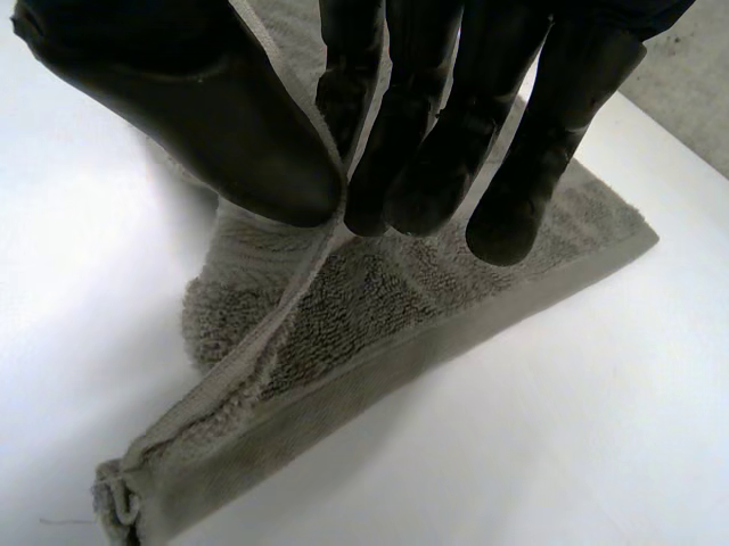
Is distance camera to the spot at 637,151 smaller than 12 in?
No.
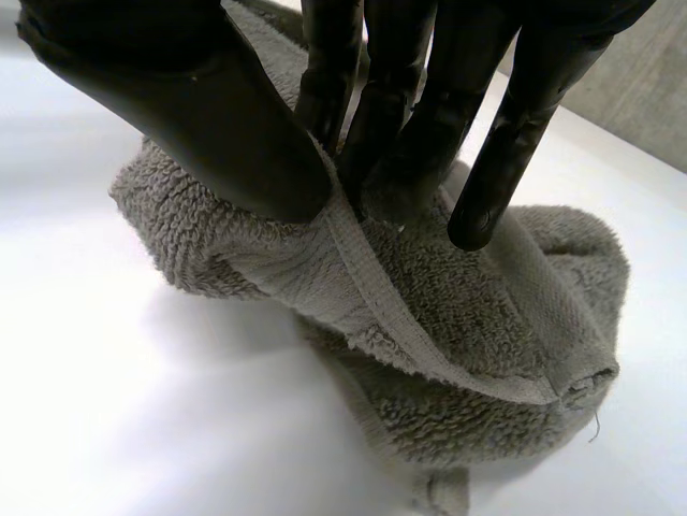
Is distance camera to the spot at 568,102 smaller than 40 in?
Yes.
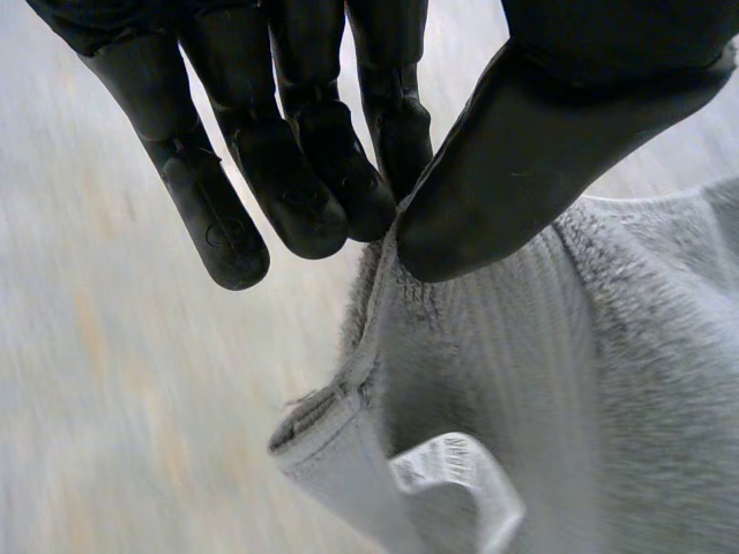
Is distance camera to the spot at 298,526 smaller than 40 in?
Yes.
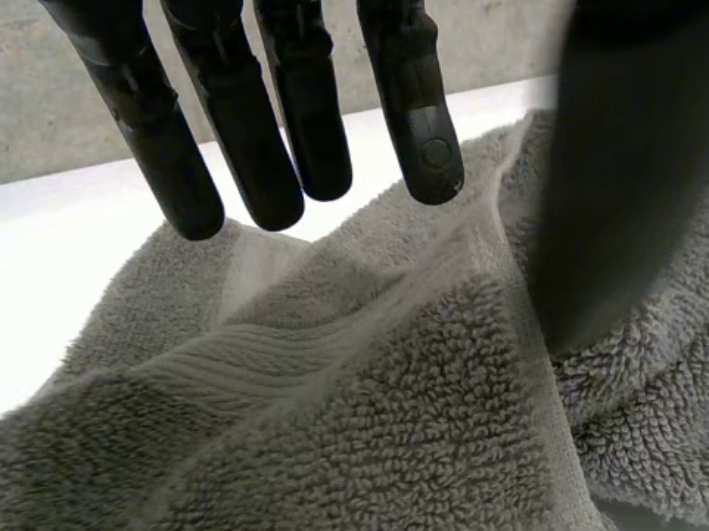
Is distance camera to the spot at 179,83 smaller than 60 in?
Yes.
